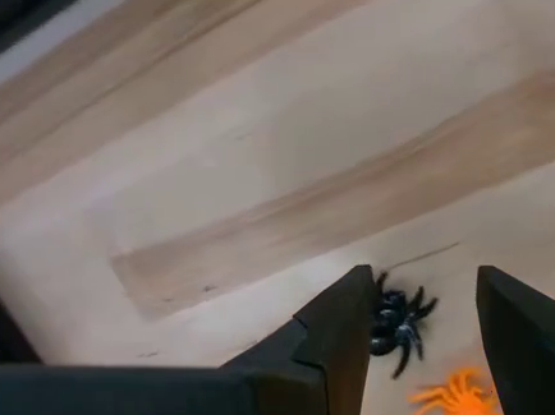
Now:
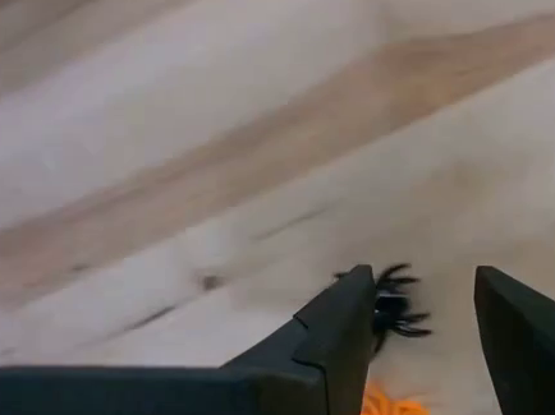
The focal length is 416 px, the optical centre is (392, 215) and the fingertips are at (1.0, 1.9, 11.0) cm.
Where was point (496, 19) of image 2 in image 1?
out of view
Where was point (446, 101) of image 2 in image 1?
out of view
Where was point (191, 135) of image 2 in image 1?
[317, 168]
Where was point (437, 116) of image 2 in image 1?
out of view
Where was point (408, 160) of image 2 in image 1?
[540, 201]
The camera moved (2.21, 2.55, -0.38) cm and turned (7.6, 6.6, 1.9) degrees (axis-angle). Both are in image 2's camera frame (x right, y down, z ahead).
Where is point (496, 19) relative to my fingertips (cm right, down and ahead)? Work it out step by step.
Match in image 1: out of view, so can't triangulate
Depth by eye ≈ 11.3 cm
Right of the camera = (x − centre x) × depth / focal length = (496 − 392) × 11.3 / 416 = 2.8 cm
Down from the camera = (y − centre y) × depth / focal length = (19 − 215) × 11.3 / 416 = -5.3 cm
From the fingertips = (right, down, depth) − fingertips = (2.8, -5.3, 11.3) − (1.0, 1.9, 11.0) = (1.8, -7.2, 0.3) cm
Is that point where the fingertips would close? no
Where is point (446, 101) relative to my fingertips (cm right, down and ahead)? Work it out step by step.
Match in image 1: out of view, so can't triangulate
Depth by eye ≈ 11.5 cm
Right of the camera = (x − centre x) × depth / focal length = (446 − 392) × 11.5 / 416 = 1.5 cm
Down from the camera = (y − centre y) × depth / focal length = (101 − 215) × 11.5 / 416 = -3.2 cm
From the fingertips = (right, down, depth) − fingertips = (1.5, -3.2, 11.5) − (1.0, 1.9, 11.0) = (0.5, -5.1, 0.5) cm
Is that point where the fingertips would close? no
